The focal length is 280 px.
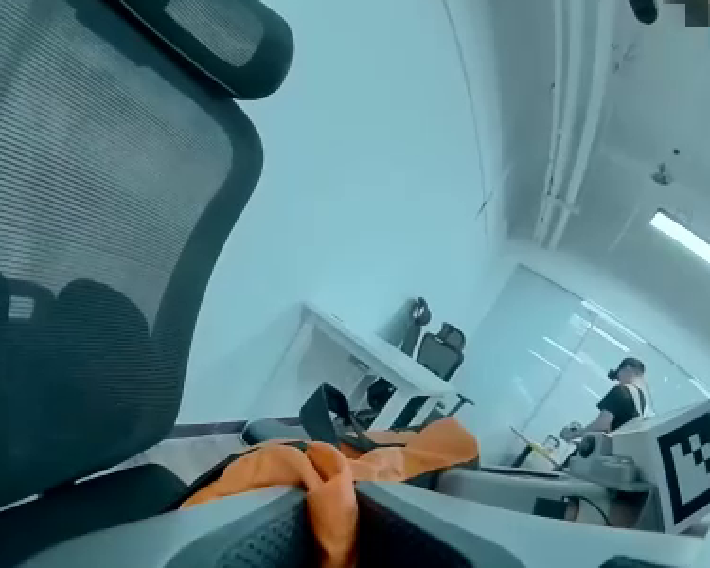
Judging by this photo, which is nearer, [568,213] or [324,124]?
[324,124]

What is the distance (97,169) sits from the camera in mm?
225

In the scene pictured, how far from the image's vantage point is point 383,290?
1.709 metres

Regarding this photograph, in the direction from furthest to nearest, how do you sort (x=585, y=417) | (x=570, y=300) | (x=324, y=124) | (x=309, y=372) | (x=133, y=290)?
1. (x=570, y=300)
2. (x=585, y=417)
3. (x=309, y=372)
4. (x=324, y=124)
5. (x=133, y=290)

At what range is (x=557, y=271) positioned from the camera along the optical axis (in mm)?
3212

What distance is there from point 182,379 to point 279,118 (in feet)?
2.556

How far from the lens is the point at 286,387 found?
1365 millimetres

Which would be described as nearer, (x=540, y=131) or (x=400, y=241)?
(x=400, y=241)

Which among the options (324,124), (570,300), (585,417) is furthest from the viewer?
(570,300)

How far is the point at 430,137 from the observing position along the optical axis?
142.1 centimetres

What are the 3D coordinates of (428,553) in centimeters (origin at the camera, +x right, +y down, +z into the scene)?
(2.1, 6.7, 5.2)

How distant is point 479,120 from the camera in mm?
1736

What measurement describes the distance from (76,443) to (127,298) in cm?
20.1

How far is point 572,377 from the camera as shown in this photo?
276.8 centimetres

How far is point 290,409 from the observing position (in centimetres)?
148.0

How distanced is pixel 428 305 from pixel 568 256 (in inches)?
88.95

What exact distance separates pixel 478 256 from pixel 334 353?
1974 millimetres

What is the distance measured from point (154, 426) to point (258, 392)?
3.166 ft

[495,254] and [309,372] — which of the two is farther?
[495,254]

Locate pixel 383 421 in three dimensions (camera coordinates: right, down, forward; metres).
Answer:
(0.113, 0.505, 0.979)

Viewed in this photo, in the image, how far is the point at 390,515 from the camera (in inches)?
2.60

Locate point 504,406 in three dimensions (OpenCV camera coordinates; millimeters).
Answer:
(1787, 1359, 2968)

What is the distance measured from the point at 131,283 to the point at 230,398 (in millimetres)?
995
